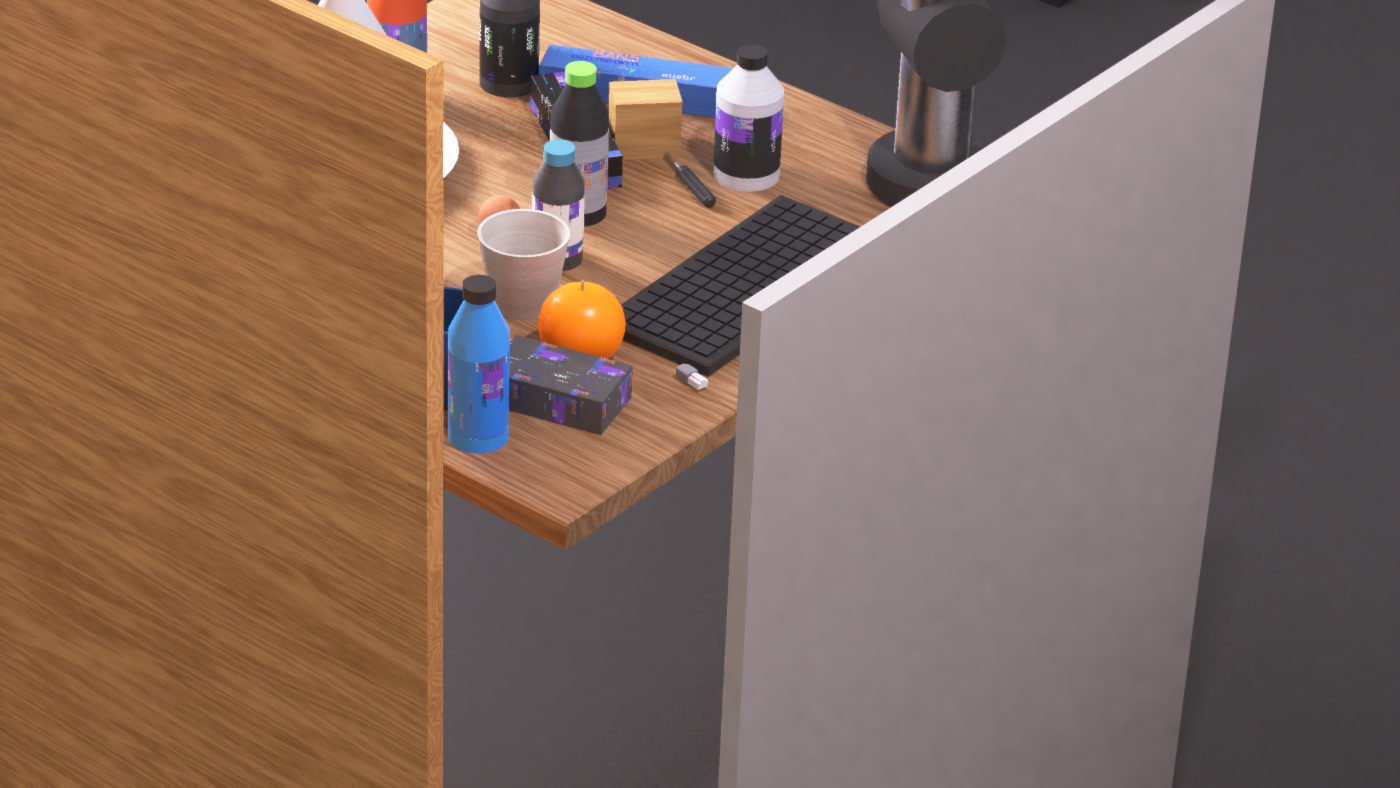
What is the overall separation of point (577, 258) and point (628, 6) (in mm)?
2101

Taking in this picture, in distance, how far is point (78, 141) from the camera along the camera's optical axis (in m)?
3.38

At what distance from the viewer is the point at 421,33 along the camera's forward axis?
405.0 centimetres

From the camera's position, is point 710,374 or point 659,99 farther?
point 659,99

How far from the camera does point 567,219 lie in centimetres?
380.8

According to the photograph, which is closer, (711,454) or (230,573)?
(230,573)

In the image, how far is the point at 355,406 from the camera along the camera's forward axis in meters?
3.29

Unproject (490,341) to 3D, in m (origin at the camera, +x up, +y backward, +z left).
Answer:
(0.047, -3.512, 0.186)

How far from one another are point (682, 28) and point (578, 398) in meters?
2.32

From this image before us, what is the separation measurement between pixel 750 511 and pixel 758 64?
74.7 centimetres

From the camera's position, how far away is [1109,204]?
3619 millimetres

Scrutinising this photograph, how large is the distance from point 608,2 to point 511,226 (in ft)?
7.10

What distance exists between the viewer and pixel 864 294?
130.76 inches

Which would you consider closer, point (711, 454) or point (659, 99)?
point (659, 99)

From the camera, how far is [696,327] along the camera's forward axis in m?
3.74

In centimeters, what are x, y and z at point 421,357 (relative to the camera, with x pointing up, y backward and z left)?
(3.0, -320.7, 22.6)

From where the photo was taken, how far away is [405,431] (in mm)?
3260
